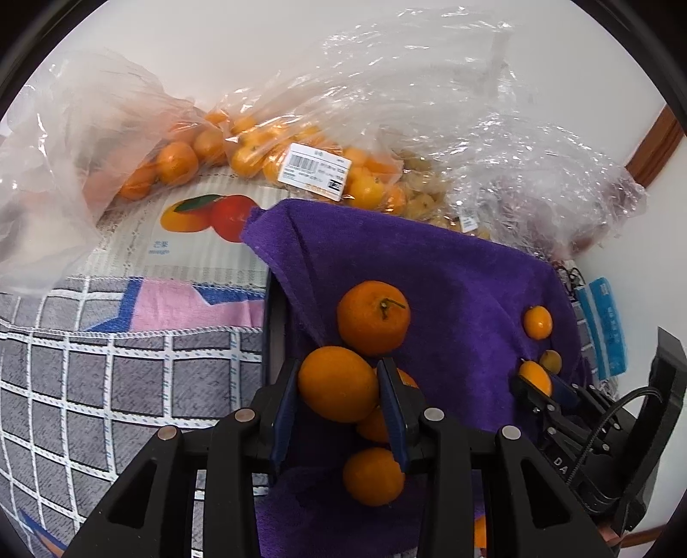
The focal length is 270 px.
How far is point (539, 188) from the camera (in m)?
0.19
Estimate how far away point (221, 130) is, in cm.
19.2
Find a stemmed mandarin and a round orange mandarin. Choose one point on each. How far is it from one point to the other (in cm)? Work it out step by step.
Stemmed mandarin: pixel (372, 317), depth ≈ 13.6 cm
Round orange mandarin: pixel (338, 385), depth ≈ 10.3 cm
Difference in the image plane ≈ 3.0 cm
Depth difference = 13.6 − 10.3 = 3.3 cm
Distance = √(difference in the image plane² + depth difference²) = √(3.0² + 3.3²) = 4.5 cm
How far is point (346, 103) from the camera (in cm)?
17.5
